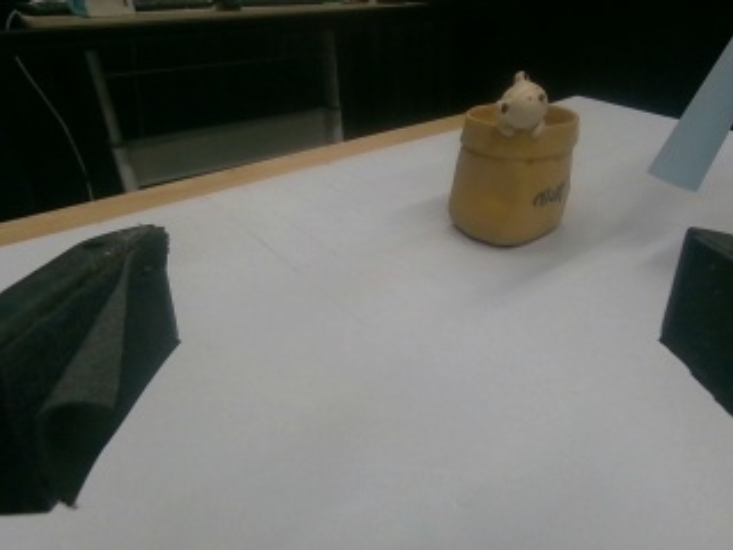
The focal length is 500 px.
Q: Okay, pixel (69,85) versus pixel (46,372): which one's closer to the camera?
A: pixel (46,372)
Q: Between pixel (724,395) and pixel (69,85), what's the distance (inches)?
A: 66 inches
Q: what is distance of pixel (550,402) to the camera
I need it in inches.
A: 8 inches
